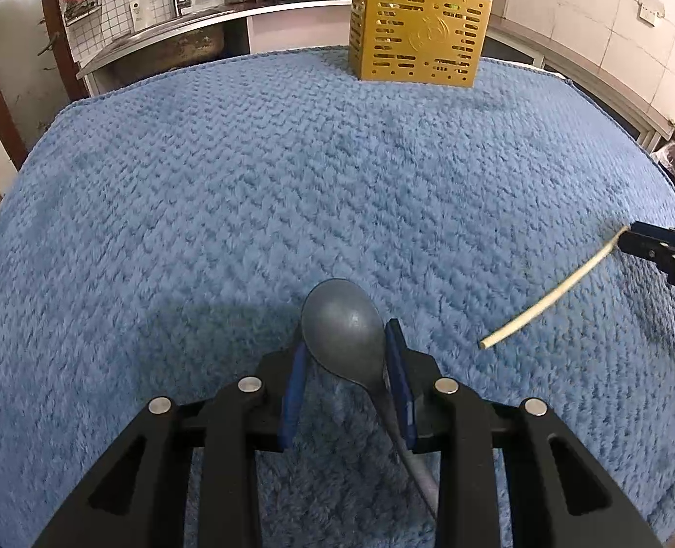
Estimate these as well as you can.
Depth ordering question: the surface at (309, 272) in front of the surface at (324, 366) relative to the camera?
no
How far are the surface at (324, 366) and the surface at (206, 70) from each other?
approximately 42.3cm
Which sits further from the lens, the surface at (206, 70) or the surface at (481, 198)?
the surface at (206, 70)
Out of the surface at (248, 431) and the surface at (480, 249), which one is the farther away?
the surface at (480, 249)
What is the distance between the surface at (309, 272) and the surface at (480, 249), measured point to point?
approximately 10.3cm
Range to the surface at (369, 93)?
approximately 27.2cm
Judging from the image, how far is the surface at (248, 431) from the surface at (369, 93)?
approximately 31.2cm
